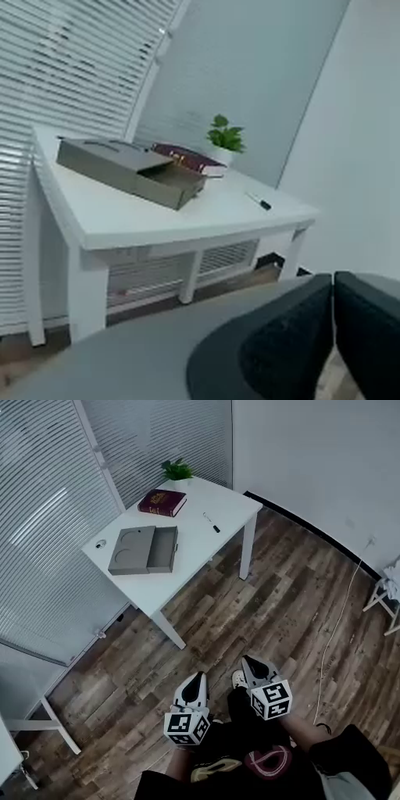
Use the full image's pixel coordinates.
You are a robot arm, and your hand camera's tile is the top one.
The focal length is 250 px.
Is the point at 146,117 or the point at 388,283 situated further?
the point at 146,117

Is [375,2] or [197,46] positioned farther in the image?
[375,2]

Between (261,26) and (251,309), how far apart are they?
1.352m

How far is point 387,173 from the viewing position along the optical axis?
4.311 feet

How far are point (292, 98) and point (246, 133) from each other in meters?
0.427

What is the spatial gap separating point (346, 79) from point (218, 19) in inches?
43.45

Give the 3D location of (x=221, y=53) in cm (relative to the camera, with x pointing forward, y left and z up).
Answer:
(104.9, -4.7, 62.9)

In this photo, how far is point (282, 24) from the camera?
45.02 inches

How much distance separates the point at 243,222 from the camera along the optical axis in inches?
22.40

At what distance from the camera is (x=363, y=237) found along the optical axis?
144.0 centimetres

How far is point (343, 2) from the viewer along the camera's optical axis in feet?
4.296

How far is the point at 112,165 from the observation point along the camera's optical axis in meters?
0.537

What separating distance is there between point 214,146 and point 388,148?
1.153m

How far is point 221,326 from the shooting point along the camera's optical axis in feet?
0.256

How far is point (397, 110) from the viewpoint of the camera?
1.244m

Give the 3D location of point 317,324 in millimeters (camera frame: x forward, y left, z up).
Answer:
(92, -41, -51)

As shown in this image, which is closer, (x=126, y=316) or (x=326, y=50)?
(x=126, y=316)
